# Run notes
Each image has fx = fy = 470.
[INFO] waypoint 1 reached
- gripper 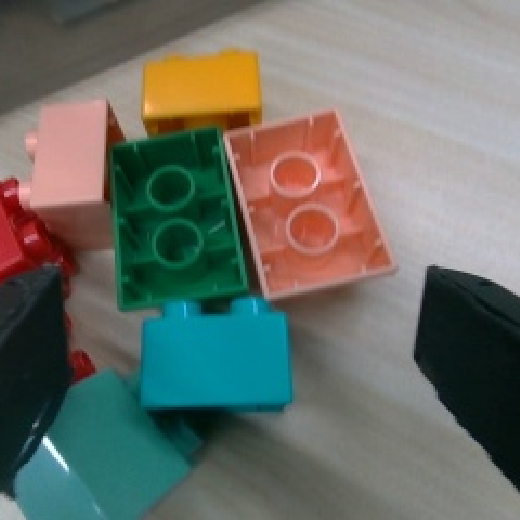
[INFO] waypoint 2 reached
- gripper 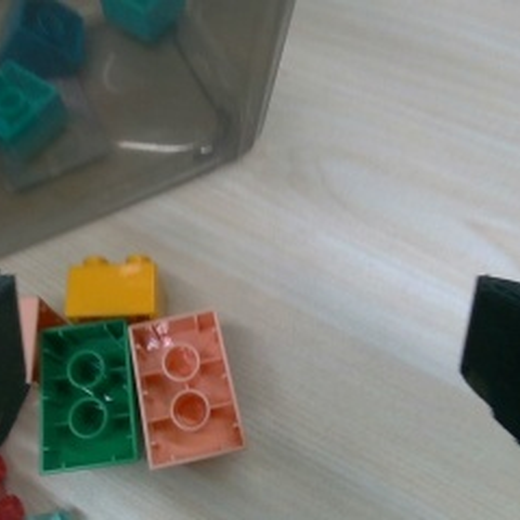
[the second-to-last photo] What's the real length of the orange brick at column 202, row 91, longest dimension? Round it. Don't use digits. three centimetres
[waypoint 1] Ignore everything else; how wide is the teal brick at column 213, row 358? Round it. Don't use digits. two centimetres
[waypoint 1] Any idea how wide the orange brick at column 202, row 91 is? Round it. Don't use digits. two centimetres
